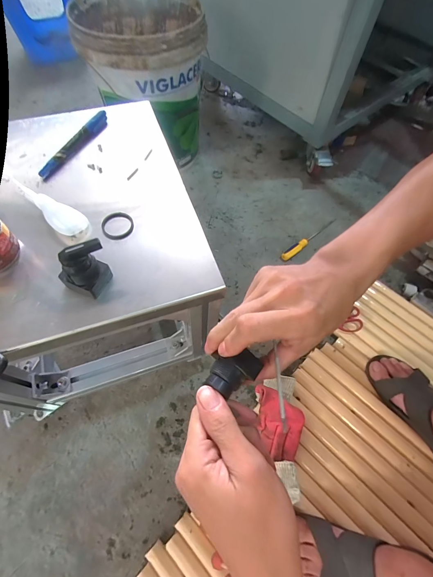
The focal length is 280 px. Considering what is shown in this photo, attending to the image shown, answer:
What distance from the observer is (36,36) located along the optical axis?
1.162m

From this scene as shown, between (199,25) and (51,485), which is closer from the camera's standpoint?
(51,485)

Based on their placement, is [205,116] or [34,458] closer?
[34,458]

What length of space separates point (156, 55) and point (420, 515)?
97.4cm

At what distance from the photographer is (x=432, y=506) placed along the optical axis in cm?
46.3

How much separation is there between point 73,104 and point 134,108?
0.828 meters

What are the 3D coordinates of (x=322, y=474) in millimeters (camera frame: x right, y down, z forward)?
(179, 315, 470)

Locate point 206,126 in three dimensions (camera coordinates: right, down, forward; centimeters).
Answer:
(-3.4, -57.4, 98.1)

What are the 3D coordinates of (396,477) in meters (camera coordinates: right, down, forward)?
(0.309, 0.325, 0.477)

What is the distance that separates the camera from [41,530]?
462 mm

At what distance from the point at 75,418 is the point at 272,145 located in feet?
3.175

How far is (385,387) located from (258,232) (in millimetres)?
473

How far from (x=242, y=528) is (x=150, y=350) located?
12.95 inches

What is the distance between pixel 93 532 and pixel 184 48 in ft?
3.070

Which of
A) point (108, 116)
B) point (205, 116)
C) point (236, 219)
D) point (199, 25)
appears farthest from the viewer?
point (205, 116)

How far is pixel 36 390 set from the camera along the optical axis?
39.9 cm

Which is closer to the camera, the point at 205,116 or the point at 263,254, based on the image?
the point at 263,254

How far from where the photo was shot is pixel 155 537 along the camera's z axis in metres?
0.459

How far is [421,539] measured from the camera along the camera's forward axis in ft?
1.442

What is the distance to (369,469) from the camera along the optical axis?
0.478 meters

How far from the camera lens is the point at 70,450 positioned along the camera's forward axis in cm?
51.6

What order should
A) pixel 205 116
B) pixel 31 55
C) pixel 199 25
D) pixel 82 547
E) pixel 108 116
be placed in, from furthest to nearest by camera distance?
pixel 31 55, pixel 205 116, pixel 199 25, pixel 82 547, pixel 108 116

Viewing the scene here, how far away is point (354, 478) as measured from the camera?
0.468 metres
